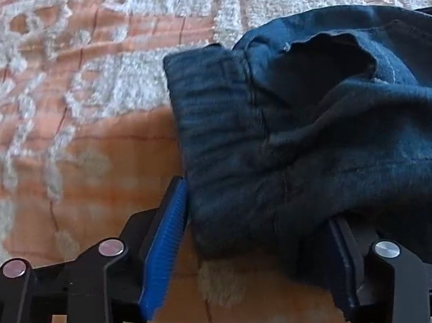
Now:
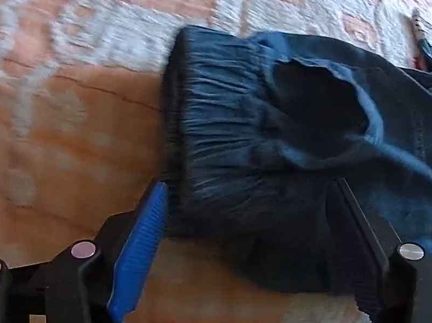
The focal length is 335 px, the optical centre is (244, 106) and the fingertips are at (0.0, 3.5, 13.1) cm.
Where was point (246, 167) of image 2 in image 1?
[242, 172]
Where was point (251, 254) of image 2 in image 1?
[299, 259]
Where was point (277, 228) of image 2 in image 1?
[295, 226]
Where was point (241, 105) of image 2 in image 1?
[236, 120]
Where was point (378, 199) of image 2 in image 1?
[410, 150]
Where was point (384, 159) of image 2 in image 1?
[399, 105]
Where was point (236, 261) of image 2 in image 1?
[290, 270]
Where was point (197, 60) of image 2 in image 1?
[181, 91]
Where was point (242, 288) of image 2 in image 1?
[306, 294]
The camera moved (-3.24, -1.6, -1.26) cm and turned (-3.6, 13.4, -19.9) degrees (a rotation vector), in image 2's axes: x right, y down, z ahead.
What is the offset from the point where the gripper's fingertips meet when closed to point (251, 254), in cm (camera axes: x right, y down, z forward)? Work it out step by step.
Same point in image 1: (299, 259)
Lens distortion: significant, but it mostly cancels in the depth
With the camera's turn undone = (299, 259) rotated by (3.6, -13.4, 19.9) degrees = (171, 231)
Shift in x = 171 - 251 = -80 px
Pixels from centre = 171 - 244 = -73 px
Depth = (focal length × move right - pixels from centre × move ahead) / shift = (335 × (-3.24) - (-73) × (-1.26)) / (-80) = (-1085.4 - 91.98) / (-80) = -1177.38 / (-80) = 14.7 cm
Right of the camera ≈ 0.3 cm
Down from the camera ≈ 7.0 cm
Offset = (right, down, depth) - fingertips = (0.3, 7.0, 14.7) - (0.0, 3.5, 13.1) = (0.3, 3.5, 1.6) cm
Between the fingers? no
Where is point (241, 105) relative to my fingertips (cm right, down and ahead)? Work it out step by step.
Same point in image 1: (236, 120)
Lens distortion: small
With the camera's turn undone = (236, 120) rotated by (3.6, -13.4, 19.9) degrees = (156, 82)
Shift in x = 156 - 241 = -85 px
Pixels from centre = 156 - 244 = -88 px
Depth = (focal length × move right - pixels from centre × move ahead) / shift = (335 × (-3.24) - (-88) × (-1.26)) / (-85) = (-1085.4 - 110.88) / (-85) = -1196.28 / (-85) = 14.1 cm
Right of the camera = (x - centre x) × depth / focal length = (241 - 244) × 14.1 / 335 = -0.1 cm
Down from the camera = (y - centre y) × depth / focal length = (105 - 106) × 14.1 / 335 = 0.0 cm
Offset = (right, down, depth) - fingertips = (-0.1, 0.0, 14.1) - (0.0, 3.5, 13.1) = (-0.1, -3.5, 1.0) cm
Between the fingers? no
